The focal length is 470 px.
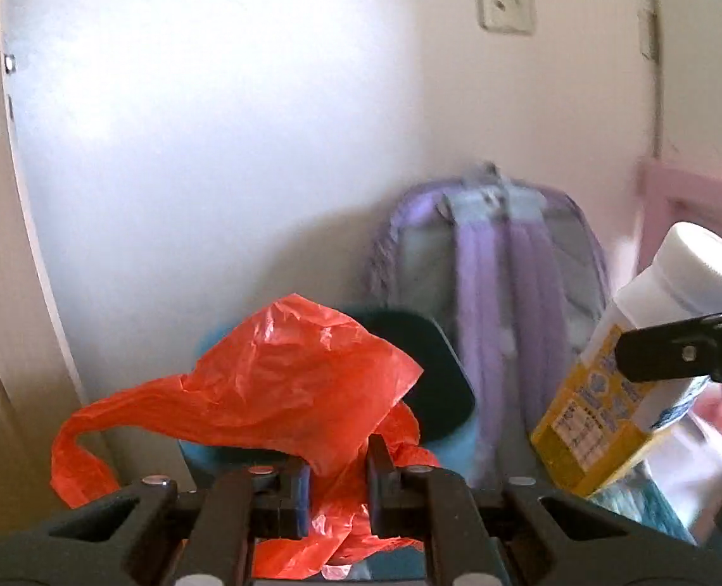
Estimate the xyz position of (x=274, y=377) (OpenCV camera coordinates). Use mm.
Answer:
(-25, 25, 136)

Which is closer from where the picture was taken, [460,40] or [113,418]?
[113,418]

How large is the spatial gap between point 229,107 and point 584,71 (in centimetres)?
51.3

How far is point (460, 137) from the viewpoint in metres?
0.623

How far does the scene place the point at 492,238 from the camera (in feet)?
1.897

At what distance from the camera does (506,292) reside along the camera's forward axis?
0.573m

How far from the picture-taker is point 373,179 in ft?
2.074

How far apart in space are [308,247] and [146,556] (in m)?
0.604

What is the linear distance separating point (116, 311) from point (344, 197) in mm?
380

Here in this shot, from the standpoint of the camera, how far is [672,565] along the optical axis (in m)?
0.052

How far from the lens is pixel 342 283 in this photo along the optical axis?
0.685m

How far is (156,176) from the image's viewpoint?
1.927ft

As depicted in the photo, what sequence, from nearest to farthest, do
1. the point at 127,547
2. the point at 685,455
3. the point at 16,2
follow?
the point at 127,547 < the point at 16,2 < the point at 685,455

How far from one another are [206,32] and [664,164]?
2.238 ft

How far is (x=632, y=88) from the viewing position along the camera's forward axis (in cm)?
60.9

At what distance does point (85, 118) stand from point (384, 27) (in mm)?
419

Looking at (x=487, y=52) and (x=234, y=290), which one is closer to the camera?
(x=487, y=52)

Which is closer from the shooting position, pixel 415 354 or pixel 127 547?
pixel 127 547

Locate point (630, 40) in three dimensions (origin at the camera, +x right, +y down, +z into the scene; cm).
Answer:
(42.6, -40.6, 57.7)

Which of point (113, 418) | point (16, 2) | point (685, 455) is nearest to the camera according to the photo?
point (113, 418)

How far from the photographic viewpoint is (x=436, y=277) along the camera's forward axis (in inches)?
22.73

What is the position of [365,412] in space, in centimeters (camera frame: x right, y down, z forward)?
(0.1, 3.4, 13.0)

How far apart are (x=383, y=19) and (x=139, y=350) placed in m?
0.601
